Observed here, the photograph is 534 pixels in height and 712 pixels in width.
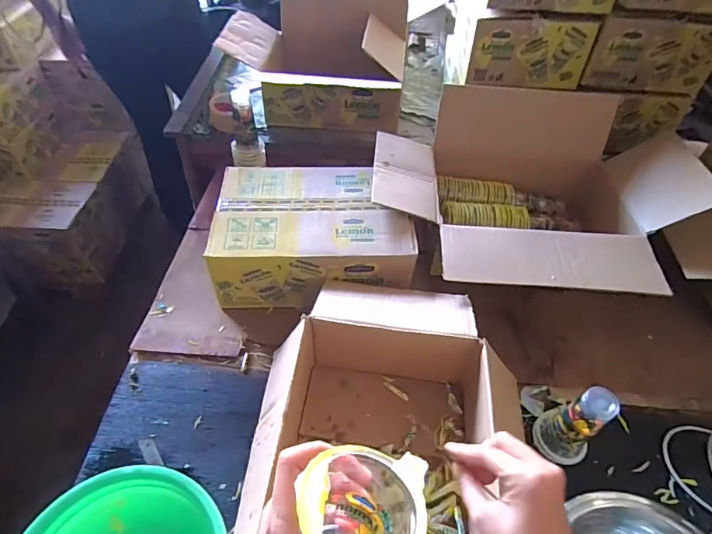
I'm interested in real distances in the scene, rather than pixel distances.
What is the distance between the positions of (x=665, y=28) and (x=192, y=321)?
1.044 metres

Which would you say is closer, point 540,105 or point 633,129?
point 540,105

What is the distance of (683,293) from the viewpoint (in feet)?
2.532

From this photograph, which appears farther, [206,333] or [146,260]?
[146,260]

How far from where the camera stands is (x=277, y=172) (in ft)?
2.747

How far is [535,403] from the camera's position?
68.1 cm

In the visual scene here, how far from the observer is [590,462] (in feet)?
2.048

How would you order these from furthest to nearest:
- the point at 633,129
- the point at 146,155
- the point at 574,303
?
1. the point at 146,155
2. the point at 633,129
3. the point at 574,303

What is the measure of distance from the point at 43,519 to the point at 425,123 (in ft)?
3.505

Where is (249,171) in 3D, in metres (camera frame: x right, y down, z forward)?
(-0.202, -0.178, 0.838)

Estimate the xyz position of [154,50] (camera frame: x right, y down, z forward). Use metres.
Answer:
(-0.668, -0.713, 1.473)

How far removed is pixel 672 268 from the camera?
74.0 cm

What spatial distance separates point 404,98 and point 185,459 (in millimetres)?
1081

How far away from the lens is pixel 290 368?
1.891ft

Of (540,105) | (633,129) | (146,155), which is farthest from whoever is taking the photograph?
(146,155)

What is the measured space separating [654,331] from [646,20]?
1.962ft

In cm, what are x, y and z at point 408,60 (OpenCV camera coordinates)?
(16.4, -65.4, 144.7)

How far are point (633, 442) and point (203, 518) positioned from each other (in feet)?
1.952

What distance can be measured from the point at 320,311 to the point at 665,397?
0.557m

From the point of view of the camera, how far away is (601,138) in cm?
89.8

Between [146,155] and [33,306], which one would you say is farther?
[146,155]

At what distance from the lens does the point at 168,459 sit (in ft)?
1.958

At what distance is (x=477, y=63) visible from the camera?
3.209 feet
